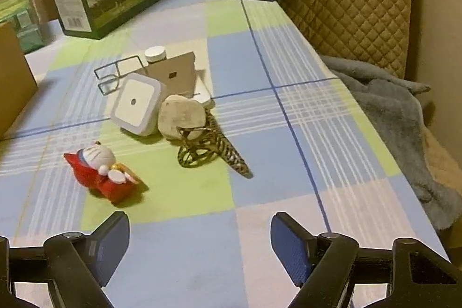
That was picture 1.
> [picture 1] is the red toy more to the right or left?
left
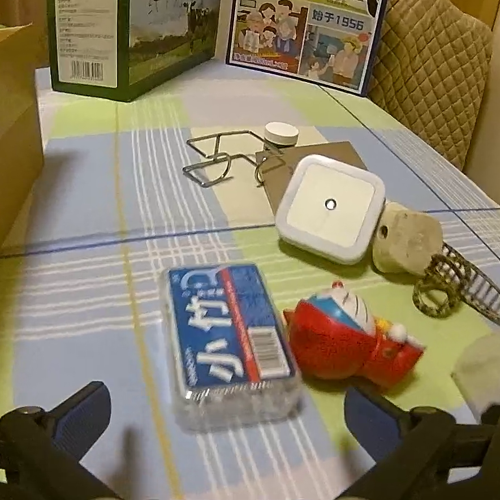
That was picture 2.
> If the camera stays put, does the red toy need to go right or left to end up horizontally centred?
left
